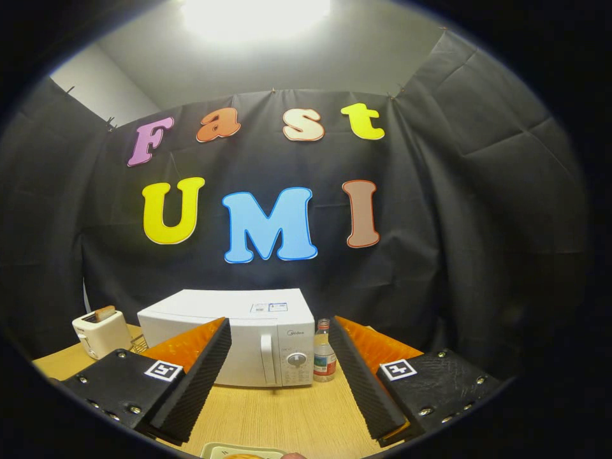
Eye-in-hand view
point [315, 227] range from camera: 76.1 centimetres
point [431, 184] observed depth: 73.5 centimetres
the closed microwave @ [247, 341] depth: 32.7 centimetres
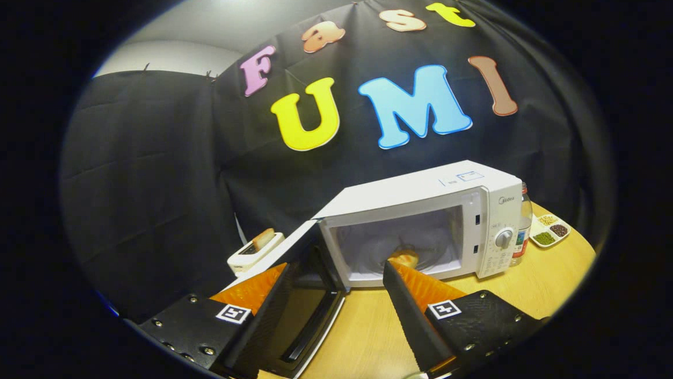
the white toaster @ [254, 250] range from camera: 43.0 centimetres
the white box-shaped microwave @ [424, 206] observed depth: 27.0 centimetres
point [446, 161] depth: 56.7 centimetres
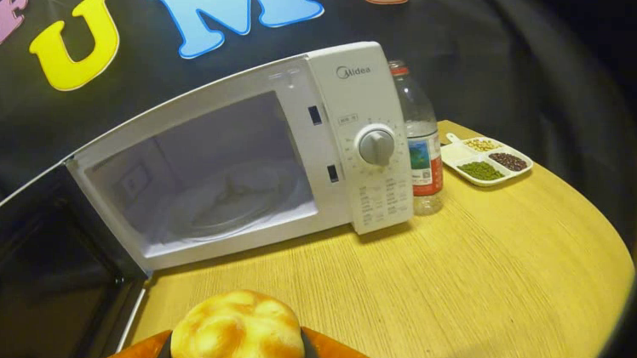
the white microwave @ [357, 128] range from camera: 26.9 centimetres
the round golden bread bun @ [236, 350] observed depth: 9.3 centimetres
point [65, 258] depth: 19.5 centimetres
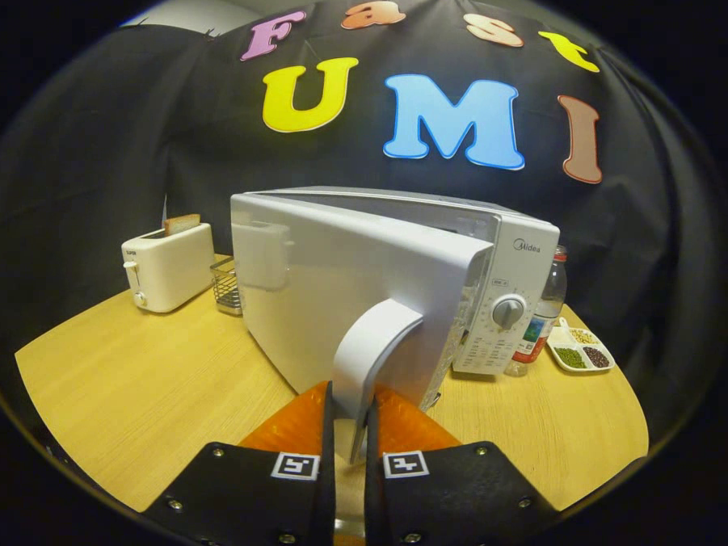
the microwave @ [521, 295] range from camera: 24.6 centimetres
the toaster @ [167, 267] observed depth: 41.0 centimetres
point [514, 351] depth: 27.6 centimetres
